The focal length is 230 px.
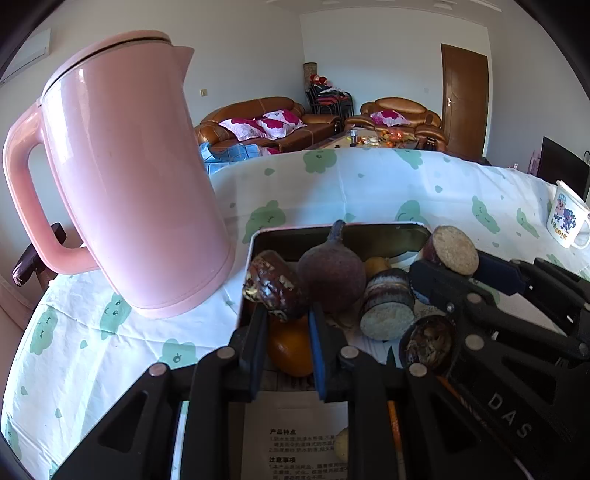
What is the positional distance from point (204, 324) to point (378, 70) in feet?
14.500

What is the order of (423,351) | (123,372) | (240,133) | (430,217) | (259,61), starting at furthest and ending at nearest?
1. (259,61)
2. (240,133)
3. (430,217)
4. (123,372)
5. (423,351)

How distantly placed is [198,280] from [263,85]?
3546mm

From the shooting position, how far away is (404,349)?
0.115 metres

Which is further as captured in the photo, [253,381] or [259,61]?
[259,61]

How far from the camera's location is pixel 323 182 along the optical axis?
26.5cm

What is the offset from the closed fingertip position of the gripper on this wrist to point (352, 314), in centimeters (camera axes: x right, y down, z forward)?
(4.9, 1.2, 3.1)

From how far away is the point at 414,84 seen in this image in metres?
2.552

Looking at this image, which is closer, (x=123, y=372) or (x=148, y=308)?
(x=123, y=372)

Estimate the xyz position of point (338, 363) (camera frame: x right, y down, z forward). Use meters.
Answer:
(0.019, 0.041, 0.075)

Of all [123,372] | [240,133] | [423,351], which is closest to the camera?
[423,351]

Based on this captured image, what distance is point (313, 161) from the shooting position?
27.3 cm

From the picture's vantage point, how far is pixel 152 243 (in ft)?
0.485

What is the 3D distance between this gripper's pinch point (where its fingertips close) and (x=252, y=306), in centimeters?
2.2

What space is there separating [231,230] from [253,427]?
0.210 metres

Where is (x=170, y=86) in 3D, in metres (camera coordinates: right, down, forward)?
(-0.085, -0.120, 0.114)

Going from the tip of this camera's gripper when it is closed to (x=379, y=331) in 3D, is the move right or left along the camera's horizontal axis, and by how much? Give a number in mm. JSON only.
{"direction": "right", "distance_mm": 60}

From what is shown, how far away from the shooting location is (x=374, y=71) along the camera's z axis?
2.766 meters

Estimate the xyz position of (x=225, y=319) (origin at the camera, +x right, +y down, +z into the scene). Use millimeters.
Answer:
(-50, 54, 173)

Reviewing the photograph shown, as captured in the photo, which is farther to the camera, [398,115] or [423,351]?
[398,115]

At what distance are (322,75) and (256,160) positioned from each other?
14.553 ft

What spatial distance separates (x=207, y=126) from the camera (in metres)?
2.009

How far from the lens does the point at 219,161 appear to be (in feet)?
3.605

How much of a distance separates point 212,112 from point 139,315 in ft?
8.978

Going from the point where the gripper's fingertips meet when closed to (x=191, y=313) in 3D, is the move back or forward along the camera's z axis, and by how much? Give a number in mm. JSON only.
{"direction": "forward", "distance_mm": 50}

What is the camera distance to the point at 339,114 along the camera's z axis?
3.169 meters

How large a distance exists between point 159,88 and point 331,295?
184 mm
